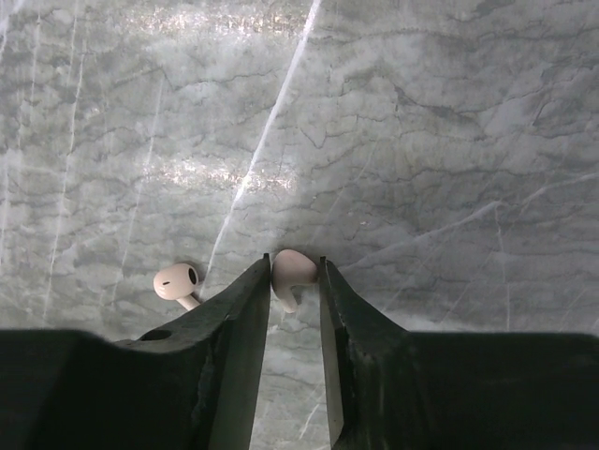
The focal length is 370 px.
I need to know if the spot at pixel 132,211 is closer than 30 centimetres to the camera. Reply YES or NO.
YES.
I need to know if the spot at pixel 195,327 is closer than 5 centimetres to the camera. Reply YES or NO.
NO.
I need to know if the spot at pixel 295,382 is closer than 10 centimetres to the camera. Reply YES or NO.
NO.
